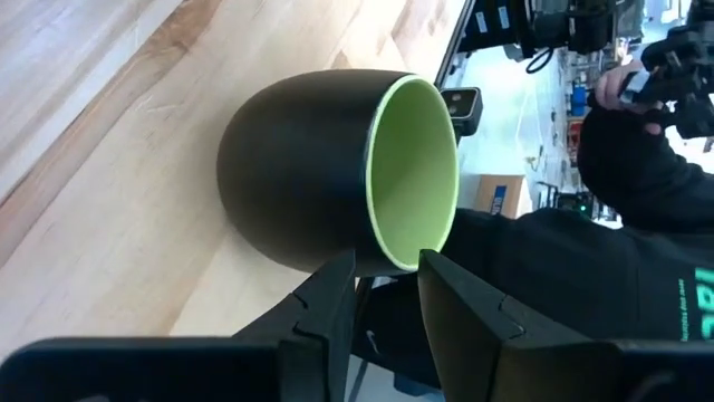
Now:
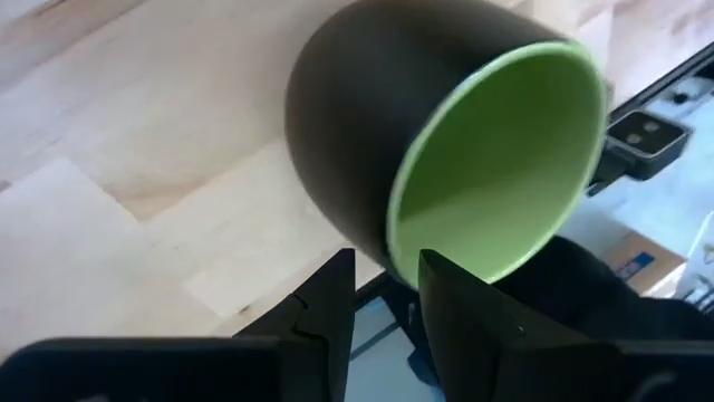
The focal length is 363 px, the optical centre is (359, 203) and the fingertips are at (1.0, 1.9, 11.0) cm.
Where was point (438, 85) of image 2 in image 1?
[355, 136]
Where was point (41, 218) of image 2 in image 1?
out of view
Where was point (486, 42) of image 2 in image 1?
[369, 96]
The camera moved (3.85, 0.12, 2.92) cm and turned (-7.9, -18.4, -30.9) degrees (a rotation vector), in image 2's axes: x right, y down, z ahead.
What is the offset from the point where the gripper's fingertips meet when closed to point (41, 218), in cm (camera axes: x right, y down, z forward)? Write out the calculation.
Same point in image 1: out of view, so can't triangulate
Estimated depth ≈ 16.3 cm
Right of the camera ≈ -14.5 cm
Down from the camera ≈ 0.7 cm
From the fingertips = (right, down, depth) − fingertips = (-14.5, 0.7, 16.3) − (1.0, 1.9, 11.0) = (-15.5, -1.2, 5.3) cm
Between the fingers? no
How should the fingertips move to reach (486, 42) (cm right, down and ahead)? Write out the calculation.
Same point in image 1: (369, 96)
Lens distortion: small
Without the rotation = (369, 96) rotated by (7.9, 18.4, 30.9) degrees = (567, 86)
Shift in x = 567 − 486 = 81 px
Pixels from centre = 567 − 359 = 208 px
Depth = (focal length × move right − pixels from centre × move ahead) / shift = (363 × 3.85 − 208 × 2.92) / 81 = (1397.55 − 607.36) / 81 = 790.19 / 81 = 9.8 cm
Right of the camera = (x − centre x) × depth / focal length = (486 − 359) × 9.8 / 363 = 3.4 cm
Down from the camera = (y − centre y) × depth / focal length = (42 − 203) × 9.8 / 363 = -4.3 cm
From the fingertips = (right, down, depth) − fingertips = (3.4, -4.3, 9.8) − (1.0, 1.9, 11.0) = (2.4, -6.2, -1.2) cm
Between the fingers? no
